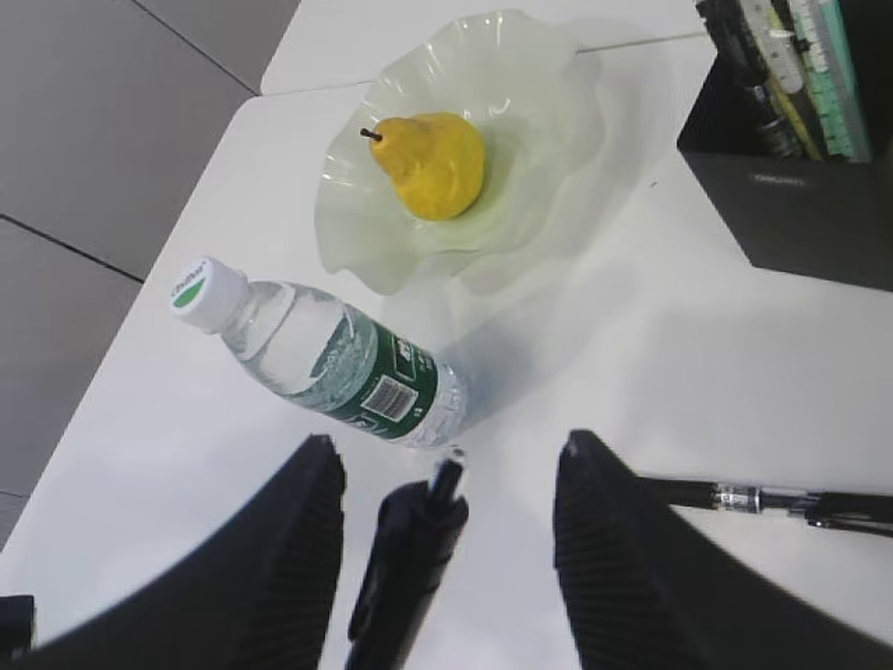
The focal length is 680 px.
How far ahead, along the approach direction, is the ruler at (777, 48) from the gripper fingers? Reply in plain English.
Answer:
Along the gripper's pointing direction, the ruler at (777, 48) lies ahead of the fingertips by 188 mm.
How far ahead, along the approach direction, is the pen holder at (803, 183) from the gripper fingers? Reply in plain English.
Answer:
Along the gripper's pointing direction, the pen holder at (803, 183) lies ahead of the fingertips by 142 mm.
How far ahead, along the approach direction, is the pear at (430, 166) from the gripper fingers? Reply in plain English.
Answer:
Along the gripper's pointing direction, the pear at (430, 166) lies ahead of the fingertips by 348 mm.
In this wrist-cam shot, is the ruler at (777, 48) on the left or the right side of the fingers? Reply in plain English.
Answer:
To bring the tool in line with the ruler at (777, 48), nudge it right.
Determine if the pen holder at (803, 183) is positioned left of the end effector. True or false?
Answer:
false
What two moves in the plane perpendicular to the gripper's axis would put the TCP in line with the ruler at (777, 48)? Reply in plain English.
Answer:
To line the gripper up with the ruler at (777, 48) in its own frame, it should move 137 mm right and 54 mm up.
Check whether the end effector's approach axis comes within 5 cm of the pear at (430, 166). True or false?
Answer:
true
